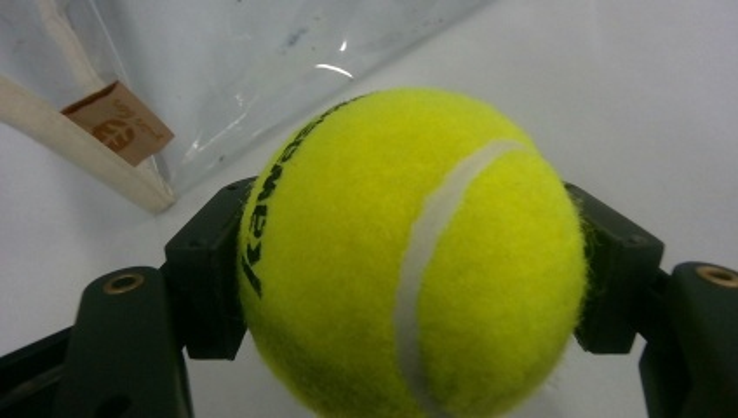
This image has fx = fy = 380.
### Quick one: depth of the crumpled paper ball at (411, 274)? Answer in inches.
crumpled paper ball not visible

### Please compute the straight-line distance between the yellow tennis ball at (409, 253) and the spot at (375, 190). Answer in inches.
0.4 in

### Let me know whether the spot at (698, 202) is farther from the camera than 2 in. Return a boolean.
true

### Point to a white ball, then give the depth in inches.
not found

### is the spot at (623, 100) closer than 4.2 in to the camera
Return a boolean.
false

